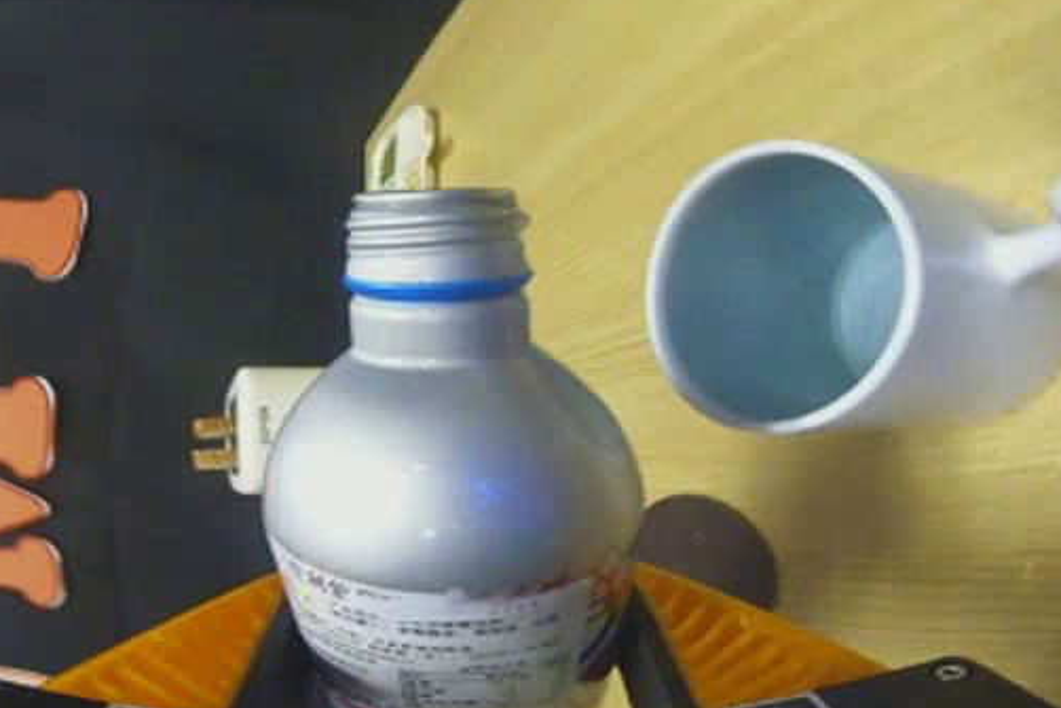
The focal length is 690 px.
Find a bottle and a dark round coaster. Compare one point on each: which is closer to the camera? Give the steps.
Bottle: pixel (451, 506), depth: about 8.7 cm
Dark round coaster: pixel (696, 537), depth: about 21.1 cm
Depths: 8.7 < 21.1
Closer: bottle
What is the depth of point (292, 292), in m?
0.682
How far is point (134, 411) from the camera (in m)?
0.602
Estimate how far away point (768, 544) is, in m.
0.183
